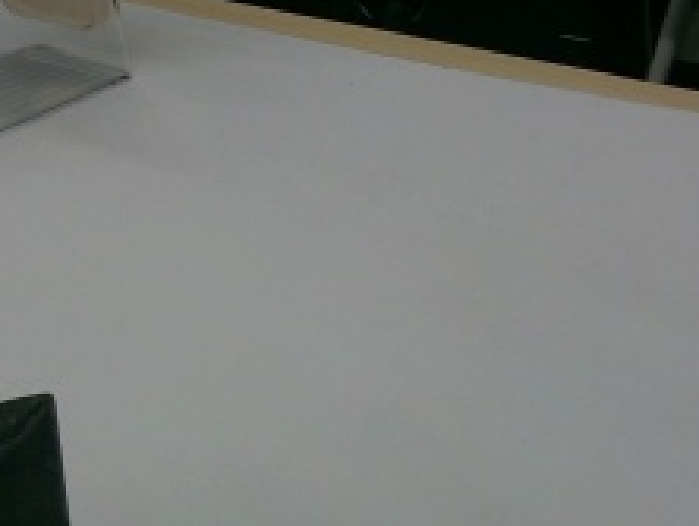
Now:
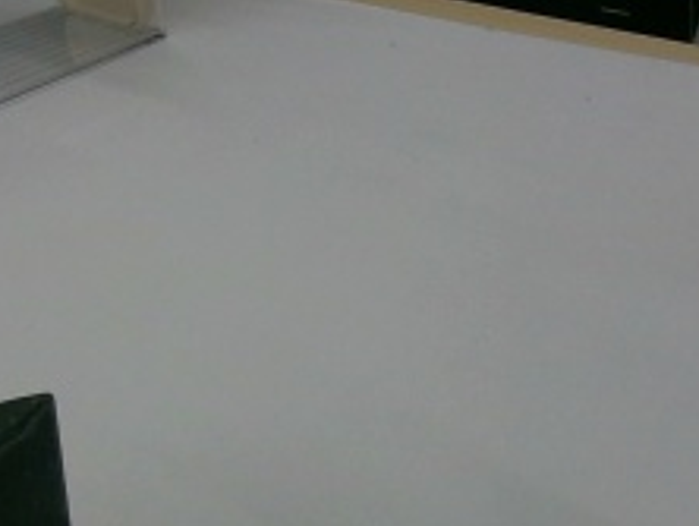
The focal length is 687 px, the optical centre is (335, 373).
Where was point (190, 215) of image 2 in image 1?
[158, 255]
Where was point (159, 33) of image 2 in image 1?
[124, 74]
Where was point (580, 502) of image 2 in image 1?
out of view
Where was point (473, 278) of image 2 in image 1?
[432, 312]
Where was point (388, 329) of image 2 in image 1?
[351, 363]
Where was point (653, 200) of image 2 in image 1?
[602, 232]
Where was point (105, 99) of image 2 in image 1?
[73, 140]
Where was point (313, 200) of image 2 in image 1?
[277, 237]
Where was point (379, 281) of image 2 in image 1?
[342, 317]
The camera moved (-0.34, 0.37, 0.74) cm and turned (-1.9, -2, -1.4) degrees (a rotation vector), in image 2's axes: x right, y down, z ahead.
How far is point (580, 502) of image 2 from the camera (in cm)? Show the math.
Match in image 1: out of view, so can't triangulate
Depth ≈ 16.5 cm
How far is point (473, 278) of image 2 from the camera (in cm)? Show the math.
Match in image 1: (432, 312)
Lens distortion: small
With the camera's turn undone = (432, 312) rotated by (1.9, 2, 1.4) degrees = (459, 291)
Shift in x = 459 − 473 = -14 px
Pixels from centre = 459 − 335 = 124 px
Depth = (focal length × move right − pixels from centre × move ahead) ÷ shift = (687 × (-0.34) − 124 × 0.74) ÷ (-14) = (-233.58 − 91.76) ÷ (-14) = -325.34 ÷ (-14) = 23.2 cm
